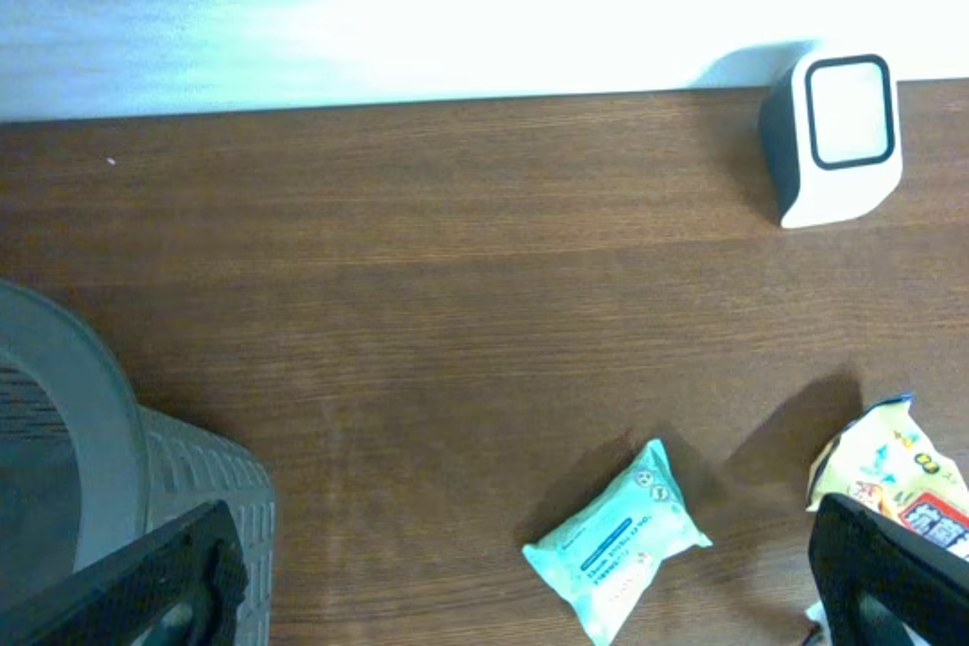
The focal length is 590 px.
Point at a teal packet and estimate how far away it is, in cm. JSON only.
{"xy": [596, 558], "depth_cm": 41.6}
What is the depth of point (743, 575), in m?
0.446
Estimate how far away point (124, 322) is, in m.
0.457
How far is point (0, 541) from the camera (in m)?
0.411
